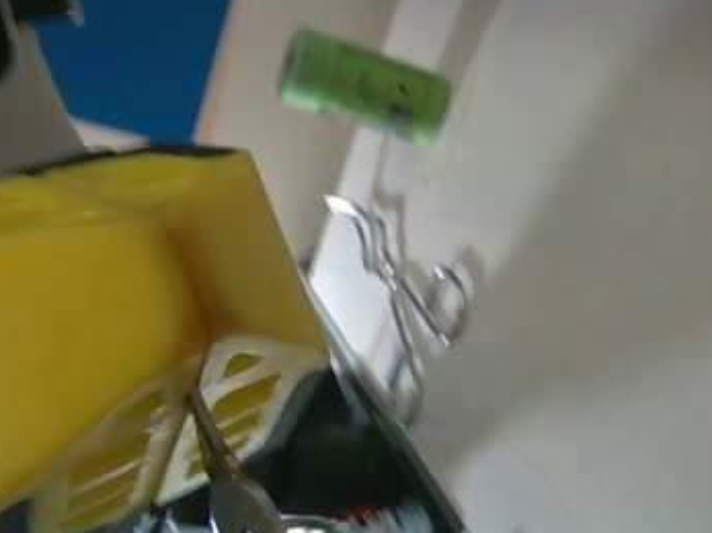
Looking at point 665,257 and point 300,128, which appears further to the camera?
point 300,128

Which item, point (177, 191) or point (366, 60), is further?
point (366, 60)

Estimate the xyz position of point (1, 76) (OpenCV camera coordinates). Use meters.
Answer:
(-0.067, -0.036, 0.154)

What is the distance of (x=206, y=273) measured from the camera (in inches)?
3.42

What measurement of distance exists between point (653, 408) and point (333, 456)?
8.88 inches

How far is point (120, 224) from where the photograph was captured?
0.09m

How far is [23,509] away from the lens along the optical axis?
3.69 inches

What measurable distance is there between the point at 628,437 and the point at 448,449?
14.8 centimetres

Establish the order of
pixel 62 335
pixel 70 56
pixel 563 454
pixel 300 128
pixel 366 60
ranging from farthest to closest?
pixel 300 128 > pixel 70 56 > pixel 366 60 > pixel 563 454 > pixel 62 335

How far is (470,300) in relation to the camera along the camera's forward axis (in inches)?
18.20

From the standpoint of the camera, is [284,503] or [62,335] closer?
[62,335]

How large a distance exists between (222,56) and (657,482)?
54.2 cm

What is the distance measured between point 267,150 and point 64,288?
67.1cm

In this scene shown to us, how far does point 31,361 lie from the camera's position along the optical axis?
0.09 metres

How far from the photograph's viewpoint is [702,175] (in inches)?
12.24

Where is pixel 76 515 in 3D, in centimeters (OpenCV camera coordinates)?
(-3.6, 3.3, 10.5)

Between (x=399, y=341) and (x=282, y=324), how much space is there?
44.4cm

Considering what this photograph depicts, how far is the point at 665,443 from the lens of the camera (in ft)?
0.98

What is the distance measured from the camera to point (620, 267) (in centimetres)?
34.5

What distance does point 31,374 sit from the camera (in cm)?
8.8

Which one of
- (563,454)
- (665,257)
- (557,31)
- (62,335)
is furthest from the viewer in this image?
(557,31)

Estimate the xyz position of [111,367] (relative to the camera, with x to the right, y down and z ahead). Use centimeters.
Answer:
(-2.6, 1.1, 8.5)
